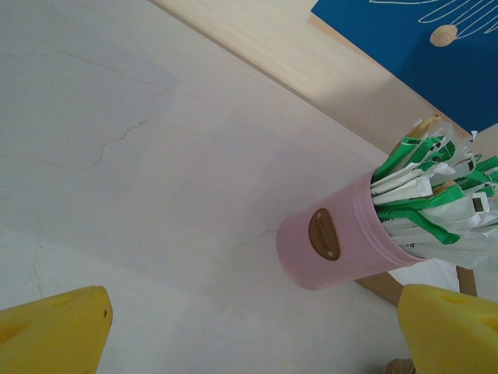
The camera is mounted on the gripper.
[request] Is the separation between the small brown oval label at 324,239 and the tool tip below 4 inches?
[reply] no
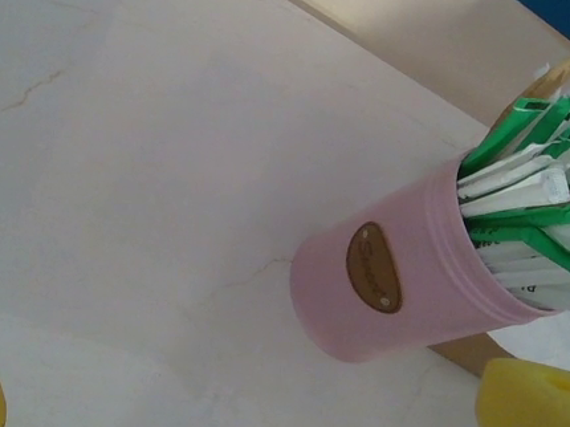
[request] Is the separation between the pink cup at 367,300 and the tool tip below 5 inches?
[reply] no
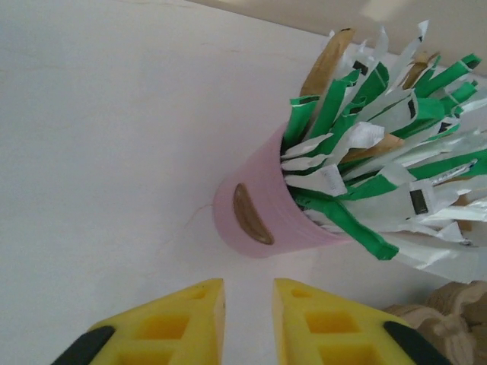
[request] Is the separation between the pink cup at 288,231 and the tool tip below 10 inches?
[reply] yes
